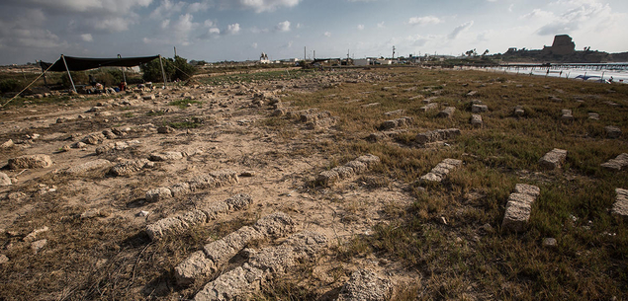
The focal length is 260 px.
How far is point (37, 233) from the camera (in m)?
3.619
